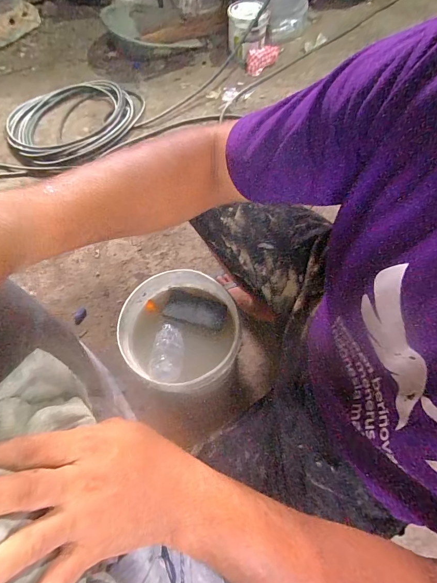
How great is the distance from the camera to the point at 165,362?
26.65 inches

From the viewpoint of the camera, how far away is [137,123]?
4.298 ft

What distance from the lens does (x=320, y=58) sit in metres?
1.546

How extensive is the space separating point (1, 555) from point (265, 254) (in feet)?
1.532

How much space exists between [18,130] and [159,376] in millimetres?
1228

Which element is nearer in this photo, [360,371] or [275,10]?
[360,371]

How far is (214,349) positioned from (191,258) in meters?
0.421

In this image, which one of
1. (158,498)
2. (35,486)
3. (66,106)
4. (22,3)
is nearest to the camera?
(35,486)

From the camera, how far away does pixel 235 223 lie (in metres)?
0.544

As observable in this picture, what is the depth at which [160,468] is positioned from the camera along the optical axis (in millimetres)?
263

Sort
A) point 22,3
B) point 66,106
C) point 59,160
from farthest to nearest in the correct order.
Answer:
point 22,3 → point 66,106 → point 59,160

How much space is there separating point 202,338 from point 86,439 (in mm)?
494

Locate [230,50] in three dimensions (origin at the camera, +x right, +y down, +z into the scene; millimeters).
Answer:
(52, -1063, 1430)

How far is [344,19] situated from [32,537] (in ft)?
7.610

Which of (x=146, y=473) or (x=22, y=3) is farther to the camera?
(x=22, y=3)

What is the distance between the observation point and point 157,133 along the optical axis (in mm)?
1309

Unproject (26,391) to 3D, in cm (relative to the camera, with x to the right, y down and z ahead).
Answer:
(-15.6, 8.1, 27.2)

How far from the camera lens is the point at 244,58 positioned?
1.449 metres

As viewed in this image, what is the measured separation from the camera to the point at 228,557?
26.1 centimetres

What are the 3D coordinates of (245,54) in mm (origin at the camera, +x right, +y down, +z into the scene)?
(120, -1054, 1446)

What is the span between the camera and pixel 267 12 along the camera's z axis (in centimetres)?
144.7

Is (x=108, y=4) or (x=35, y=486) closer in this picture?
(x=35, y=486)

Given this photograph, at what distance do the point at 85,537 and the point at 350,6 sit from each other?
2357 mm
